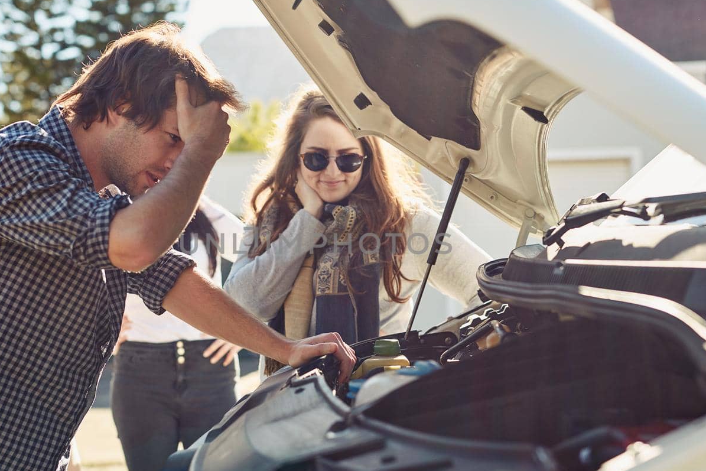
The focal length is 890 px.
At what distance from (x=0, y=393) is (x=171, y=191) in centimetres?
64

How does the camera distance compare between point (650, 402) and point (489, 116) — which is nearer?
point (650, 402)

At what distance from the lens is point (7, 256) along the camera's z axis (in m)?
2.09

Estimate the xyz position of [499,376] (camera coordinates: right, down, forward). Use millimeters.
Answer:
(315, 304, 1922)

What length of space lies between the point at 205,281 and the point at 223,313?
11 cm

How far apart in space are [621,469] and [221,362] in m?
2.90

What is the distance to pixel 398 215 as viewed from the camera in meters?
3.53

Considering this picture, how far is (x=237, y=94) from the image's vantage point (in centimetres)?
254

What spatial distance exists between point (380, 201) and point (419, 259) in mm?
278

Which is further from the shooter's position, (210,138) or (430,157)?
(430,157)

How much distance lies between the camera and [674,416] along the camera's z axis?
176 cm

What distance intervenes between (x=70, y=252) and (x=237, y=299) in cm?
158

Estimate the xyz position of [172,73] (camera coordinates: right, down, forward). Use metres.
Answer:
(-0.48, -0.43, 2.36)

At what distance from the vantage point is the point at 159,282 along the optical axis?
2578 mm

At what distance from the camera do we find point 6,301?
6.79 feet

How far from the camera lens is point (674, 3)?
16141 millimetres

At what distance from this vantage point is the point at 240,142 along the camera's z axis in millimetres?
28961

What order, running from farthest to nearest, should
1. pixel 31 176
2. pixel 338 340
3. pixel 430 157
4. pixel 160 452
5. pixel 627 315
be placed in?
pixel 160 452
pixel 430 157
pixel 338 340
pixel 31 176
pixel 627 315

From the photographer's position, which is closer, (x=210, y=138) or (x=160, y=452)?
(x=210, y=138)

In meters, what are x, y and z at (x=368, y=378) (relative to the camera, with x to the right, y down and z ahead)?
(0.04, 0.36, 2.25)

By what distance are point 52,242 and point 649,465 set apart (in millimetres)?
1346

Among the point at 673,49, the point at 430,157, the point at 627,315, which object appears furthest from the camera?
the point at 673,49

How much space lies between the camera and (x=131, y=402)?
12.8ft
